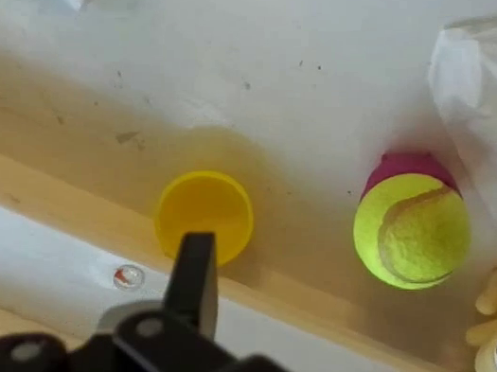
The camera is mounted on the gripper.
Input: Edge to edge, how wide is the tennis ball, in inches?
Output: The span of the tennis ball from edge to edge is 2.4 inches.
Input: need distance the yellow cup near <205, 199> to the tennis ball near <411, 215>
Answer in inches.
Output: Measured in 3D, the distance from the yellow cup near <205, 199> to the tennis ball near <411, 215> is 5.3 inches.
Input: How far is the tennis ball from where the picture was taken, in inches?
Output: The tennis ball is at a depth of 14.0 inches.
